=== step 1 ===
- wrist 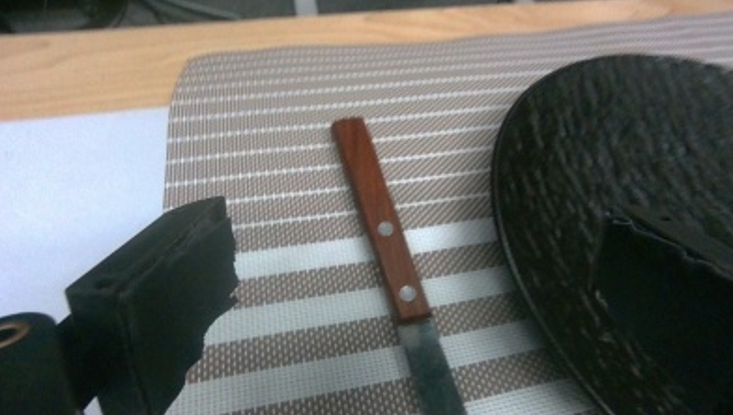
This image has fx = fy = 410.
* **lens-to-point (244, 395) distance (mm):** 134
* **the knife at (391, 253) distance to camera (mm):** 154
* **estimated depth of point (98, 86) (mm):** 229
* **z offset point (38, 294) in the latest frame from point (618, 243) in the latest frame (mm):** 64
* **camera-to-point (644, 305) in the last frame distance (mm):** 77
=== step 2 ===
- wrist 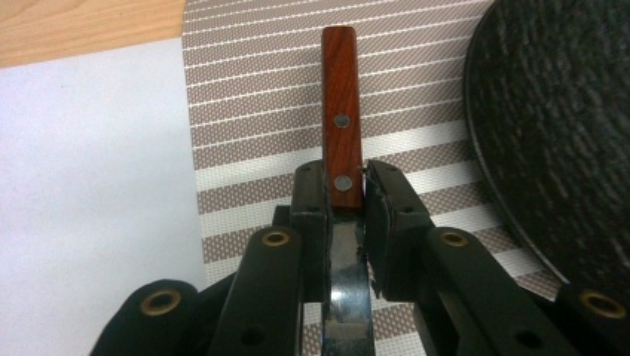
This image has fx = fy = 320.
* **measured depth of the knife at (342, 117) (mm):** 103
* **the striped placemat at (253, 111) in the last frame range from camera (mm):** 169
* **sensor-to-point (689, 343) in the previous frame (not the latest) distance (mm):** 67
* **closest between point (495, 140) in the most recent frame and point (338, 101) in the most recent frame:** point (338, 101) in the most recent frame
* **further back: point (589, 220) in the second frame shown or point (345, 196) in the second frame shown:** point (589, 220) in the second frame shown
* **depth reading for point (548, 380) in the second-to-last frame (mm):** 141
